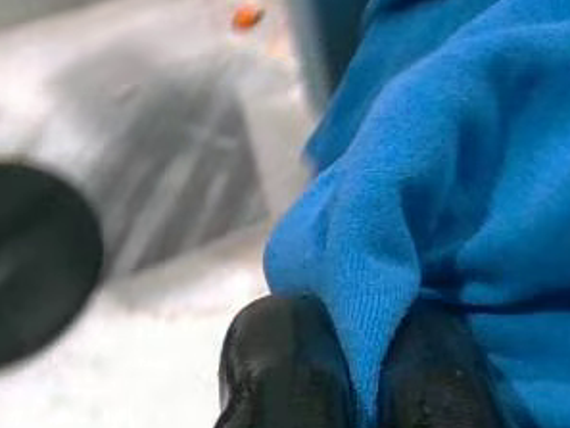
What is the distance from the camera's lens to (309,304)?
7.9 centimetres

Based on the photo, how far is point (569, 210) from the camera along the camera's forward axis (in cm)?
9.0

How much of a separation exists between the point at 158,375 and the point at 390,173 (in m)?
0.781

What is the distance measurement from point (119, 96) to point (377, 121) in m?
1.009

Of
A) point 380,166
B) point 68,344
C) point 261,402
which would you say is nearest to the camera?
point 261,402

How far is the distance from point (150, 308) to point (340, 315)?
32.34 inches

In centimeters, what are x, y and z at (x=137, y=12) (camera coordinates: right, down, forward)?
(-21.5, -28.9, 116.4)

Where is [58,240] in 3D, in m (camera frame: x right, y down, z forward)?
(-0.261, 0.033, 0.897)

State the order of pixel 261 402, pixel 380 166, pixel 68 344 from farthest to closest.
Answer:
pixel 68 344
pixel 380 166
pixel 261 402

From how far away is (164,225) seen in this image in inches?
37.15

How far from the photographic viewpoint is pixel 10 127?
102.9cm

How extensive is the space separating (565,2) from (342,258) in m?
0.056

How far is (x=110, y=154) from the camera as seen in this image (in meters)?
1.006

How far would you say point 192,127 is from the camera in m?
1.036

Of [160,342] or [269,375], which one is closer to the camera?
[269,375]

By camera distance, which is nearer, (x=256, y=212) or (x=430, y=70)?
(x=430, y=70)

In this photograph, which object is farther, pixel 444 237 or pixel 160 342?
pixel 160 342

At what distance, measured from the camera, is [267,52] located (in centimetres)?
112.0

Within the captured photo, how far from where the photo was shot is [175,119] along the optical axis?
1042mm

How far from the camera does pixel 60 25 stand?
1.144 meters

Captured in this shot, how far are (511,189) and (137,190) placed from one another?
903mm

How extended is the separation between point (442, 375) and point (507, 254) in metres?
0.029

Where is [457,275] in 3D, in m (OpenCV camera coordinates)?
(0.021, 0.008, 0.094)
